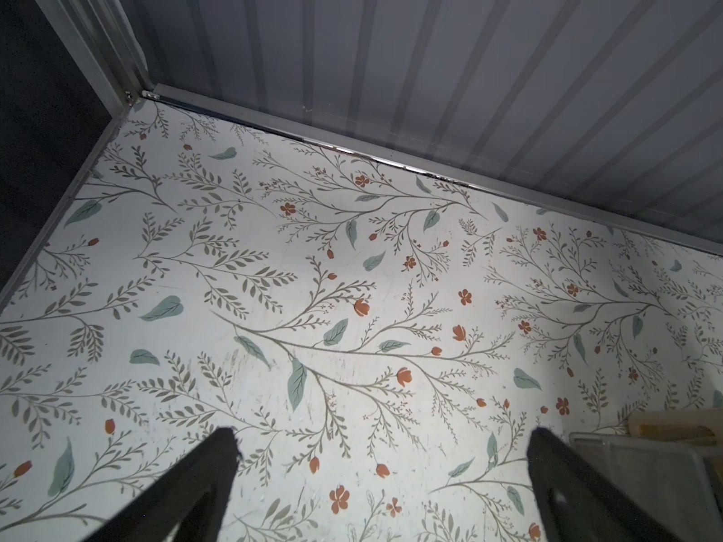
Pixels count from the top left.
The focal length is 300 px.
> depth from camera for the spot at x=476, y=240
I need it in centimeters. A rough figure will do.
Around 36 cm
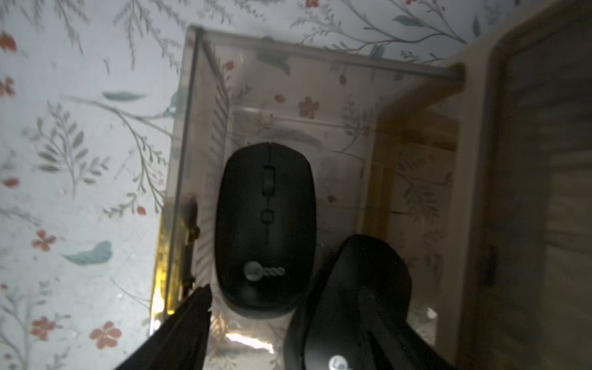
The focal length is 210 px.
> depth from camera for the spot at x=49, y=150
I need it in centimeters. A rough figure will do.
Around 13 cm
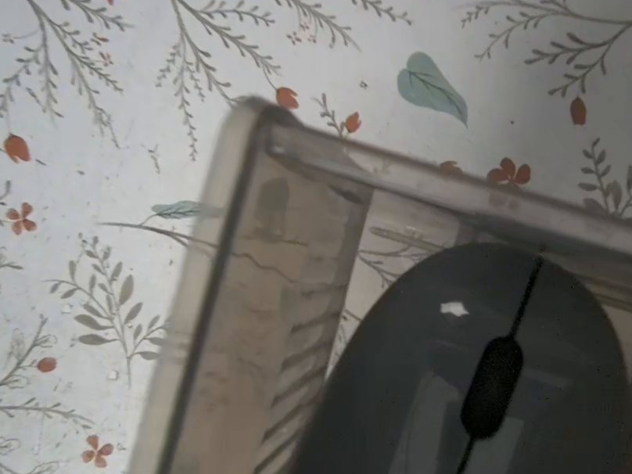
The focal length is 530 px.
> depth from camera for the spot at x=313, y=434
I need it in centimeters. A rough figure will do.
Around 9 cm
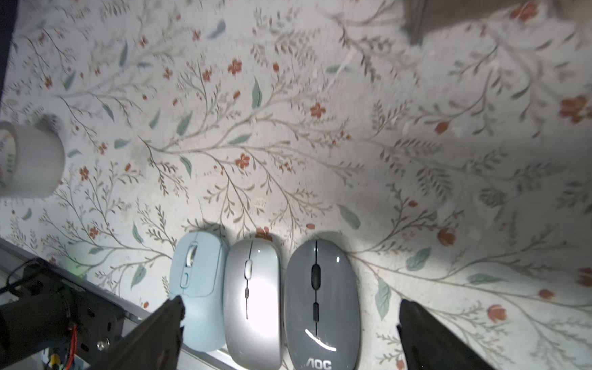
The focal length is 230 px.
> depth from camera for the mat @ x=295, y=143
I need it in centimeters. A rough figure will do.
Around 22 cm
